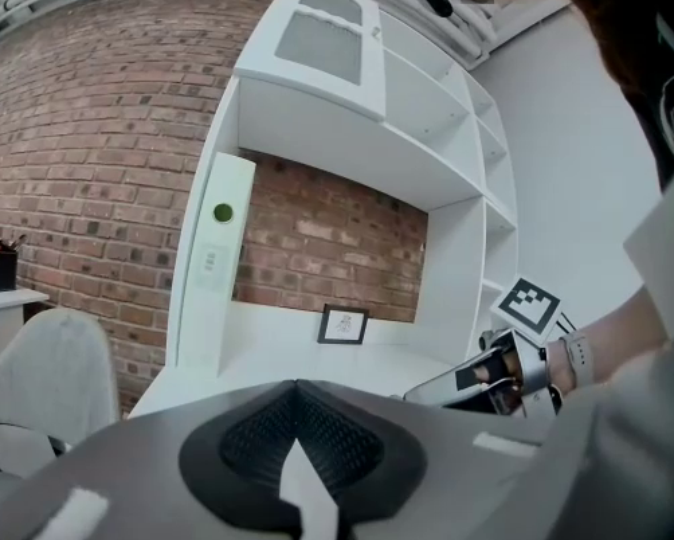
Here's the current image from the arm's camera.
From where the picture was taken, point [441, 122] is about 26.5 inches away.
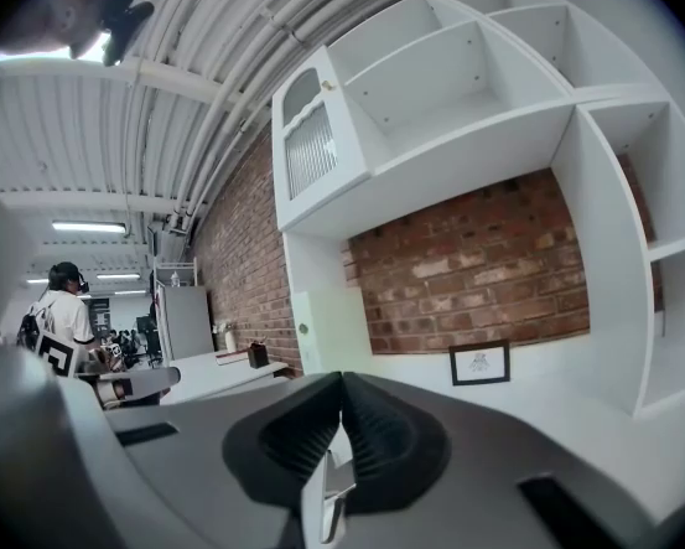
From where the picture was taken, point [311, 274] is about 21.8 inches away.
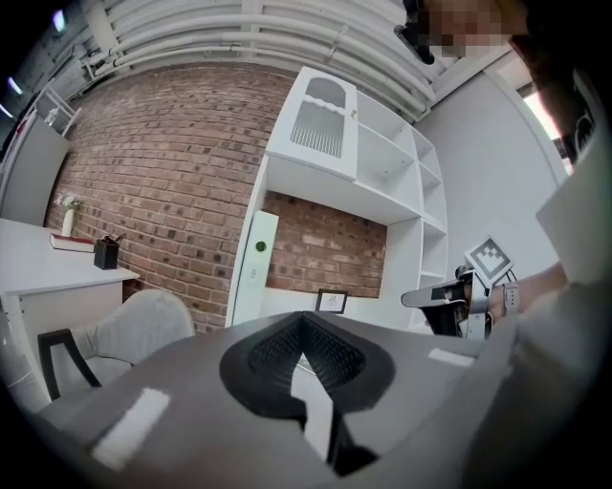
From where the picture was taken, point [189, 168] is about 23.2 inches away.
